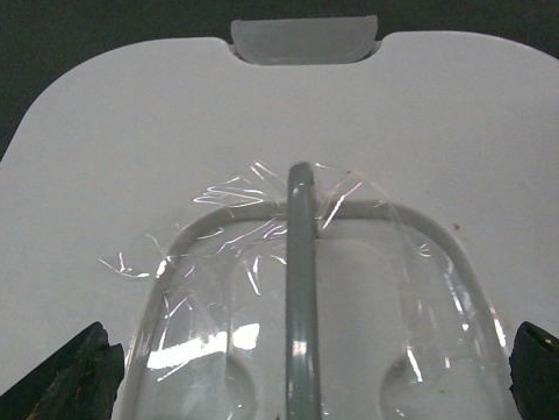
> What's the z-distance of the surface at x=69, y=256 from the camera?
about 0.138 metres
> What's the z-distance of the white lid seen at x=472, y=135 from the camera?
about 0.160 metres
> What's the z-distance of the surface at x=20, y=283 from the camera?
about 0.134 metres
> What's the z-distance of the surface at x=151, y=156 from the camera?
about 0.159 metres
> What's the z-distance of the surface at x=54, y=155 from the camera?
about 0.165 metres
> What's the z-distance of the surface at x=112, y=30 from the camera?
about 0.256 metres
